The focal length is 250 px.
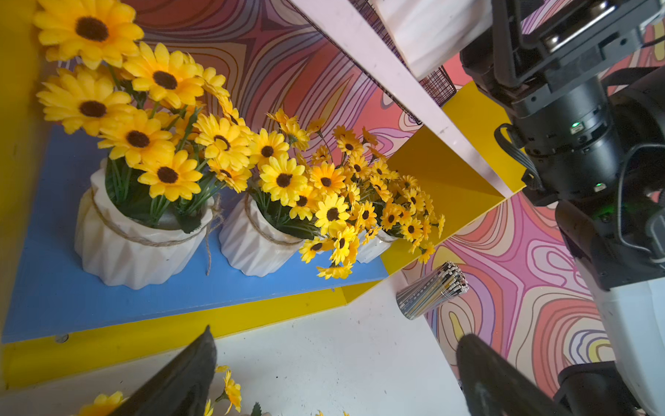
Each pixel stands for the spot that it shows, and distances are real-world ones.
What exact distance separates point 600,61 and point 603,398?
1.241ft

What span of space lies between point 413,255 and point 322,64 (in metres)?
0.418

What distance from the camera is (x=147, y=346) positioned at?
0.310 meters

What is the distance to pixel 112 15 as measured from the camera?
0.382 feet

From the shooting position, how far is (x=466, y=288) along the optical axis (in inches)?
25.43

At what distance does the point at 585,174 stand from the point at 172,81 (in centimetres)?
31.4

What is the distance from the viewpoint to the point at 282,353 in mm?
420

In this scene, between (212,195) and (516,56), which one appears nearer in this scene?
(516,56)

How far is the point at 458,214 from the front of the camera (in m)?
0.432

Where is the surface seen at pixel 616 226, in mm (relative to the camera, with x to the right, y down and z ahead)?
(233, 14, 200)

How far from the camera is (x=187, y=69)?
14.7cm

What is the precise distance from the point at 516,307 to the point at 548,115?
694mm

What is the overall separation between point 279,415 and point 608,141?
0.480 meters

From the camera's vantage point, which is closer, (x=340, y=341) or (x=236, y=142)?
(x=236, y=142)

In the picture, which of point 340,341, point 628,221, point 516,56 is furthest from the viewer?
point 340,341

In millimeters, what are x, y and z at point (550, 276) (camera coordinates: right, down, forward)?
(577, 170, 646)

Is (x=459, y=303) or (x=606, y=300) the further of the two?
(x=459, y=303)

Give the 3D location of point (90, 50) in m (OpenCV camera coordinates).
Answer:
(-0.108, -0.066, 0.111)

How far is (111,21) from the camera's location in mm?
117

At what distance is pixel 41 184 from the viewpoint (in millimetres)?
220

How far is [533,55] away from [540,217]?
2.309 feet

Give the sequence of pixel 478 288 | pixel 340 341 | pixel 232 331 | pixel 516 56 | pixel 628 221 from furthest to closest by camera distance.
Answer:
1. pixel 478 288
2. pixel 340 341
3. pixel 232 331
4. pixel 628 221
5. pixel 516 56

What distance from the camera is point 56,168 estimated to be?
23.4cm
